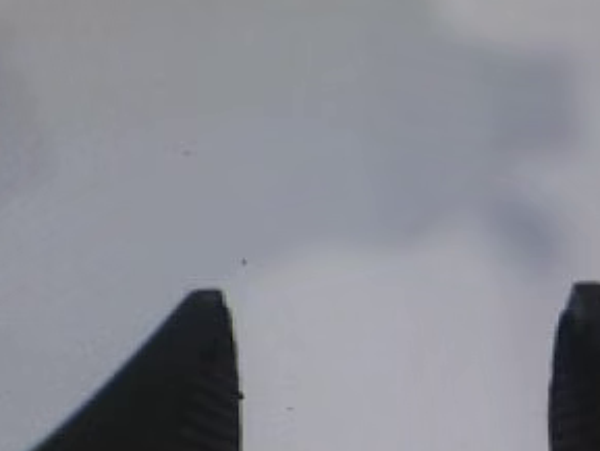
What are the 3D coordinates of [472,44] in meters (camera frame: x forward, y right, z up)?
(0.228, 0.039, 0.041)

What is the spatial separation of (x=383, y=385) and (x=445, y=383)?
1.4cm

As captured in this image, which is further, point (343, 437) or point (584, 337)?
point (343, 437)

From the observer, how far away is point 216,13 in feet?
0.760

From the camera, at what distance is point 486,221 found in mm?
229

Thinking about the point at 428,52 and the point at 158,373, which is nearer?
the point at 158,373

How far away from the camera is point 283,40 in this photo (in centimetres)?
23.1

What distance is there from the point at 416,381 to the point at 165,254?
0.205ft

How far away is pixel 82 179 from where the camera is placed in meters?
0.234

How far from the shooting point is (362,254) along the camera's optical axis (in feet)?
0.757

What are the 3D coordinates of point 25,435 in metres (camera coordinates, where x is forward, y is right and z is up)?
(0.236, -0.058, -0.044)

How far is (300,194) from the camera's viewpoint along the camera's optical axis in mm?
231

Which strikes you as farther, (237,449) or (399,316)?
(399,316)

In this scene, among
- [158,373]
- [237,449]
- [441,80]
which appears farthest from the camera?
[441,80]

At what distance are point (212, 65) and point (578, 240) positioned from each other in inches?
3.62

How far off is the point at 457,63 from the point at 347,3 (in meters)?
0.029

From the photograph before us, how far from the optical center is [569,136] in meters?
0.227

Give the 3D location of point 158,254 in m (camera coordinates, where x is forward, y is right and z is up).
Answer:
(0.233, -0.031, -0.006)

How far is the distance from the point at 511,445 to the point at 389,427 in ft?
0.090

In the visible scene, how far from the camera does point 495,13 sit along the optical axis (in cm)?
22.8

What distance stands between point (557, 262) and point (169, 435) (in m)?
0.154

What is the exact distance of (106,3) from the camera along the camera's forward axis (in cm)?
23.3

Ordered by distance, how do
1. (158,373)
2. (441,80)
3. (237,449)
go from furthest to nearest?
(441,80) > (237,449) > (158,373)
